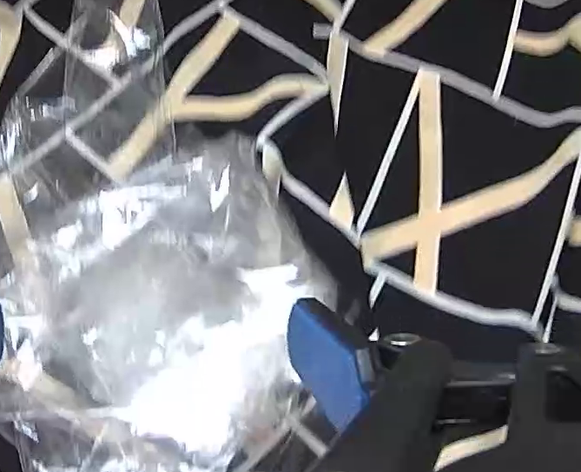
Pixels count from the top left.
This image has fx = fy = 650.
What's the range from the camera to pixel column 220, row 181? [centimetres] Approx. 23.5 cm
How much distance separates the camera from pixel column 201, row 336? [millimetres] Approx. 209 mm
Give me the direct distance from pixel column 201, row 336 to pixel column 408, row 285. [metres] Approx. 0.072 m
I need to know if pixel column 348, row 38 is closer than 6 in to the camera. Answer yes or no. No
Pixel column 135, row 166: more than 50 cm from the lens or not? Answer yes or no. No
